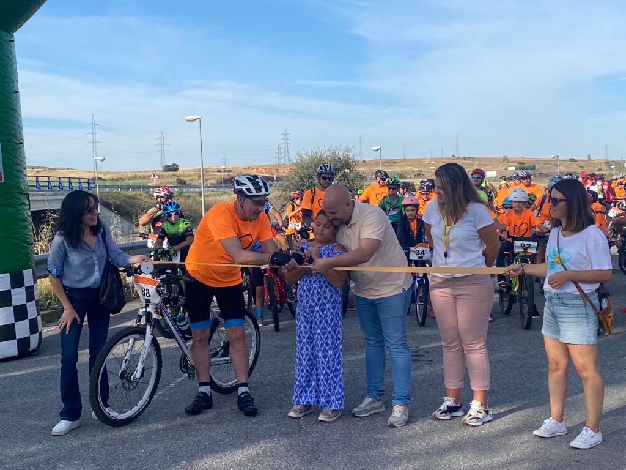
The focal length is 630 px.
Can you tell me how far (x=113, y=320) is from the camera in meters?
9.39

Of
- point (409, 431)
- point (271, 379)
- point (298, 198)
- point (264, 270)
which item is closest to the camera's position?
point (409, 431)

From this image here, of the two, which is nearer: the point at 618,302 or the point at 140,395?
the point at 140,395

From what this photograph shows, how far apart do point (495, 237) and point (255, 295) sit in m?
4.99

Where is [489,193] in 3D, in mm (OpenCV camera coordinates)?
(4132, -967, 14852)

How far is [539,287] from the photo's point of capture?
11.3 m

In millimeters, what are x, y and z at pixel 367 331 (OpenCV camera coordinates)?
(437, 778, 5125)

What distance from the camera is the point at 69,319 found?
4836 mm

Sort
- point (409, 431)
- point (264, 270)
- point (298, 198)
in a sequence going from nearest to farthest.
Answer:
point (409, 431), point (264, 270), point (298, 198)

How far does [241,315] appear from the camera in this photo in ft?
17.4

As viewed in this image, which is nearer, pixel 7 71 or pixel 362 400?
pixel 362 400

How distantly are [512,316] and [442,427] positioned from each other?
474cm

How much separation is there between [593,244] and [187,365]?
137 inches

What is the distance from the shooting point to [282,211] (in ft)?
98.7

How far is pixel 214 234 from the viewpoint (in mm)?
5008

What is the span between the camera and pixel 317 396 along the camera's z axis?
5031 mm

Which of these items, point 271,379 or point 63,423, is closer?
point 63,423

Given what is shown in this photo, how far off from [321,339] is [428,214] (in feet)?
4.28

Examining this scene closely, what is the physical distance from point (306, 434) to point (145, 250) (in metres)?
8.53

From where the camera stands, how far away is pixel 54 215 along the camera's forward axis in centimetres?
1545

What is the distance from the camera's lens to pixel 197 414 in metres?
5.23

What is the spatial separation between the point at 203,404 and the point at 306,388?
925 mm

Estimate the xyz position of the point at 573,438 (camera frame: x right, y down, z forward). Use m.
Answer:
(1.83, 1.43, 4.46)
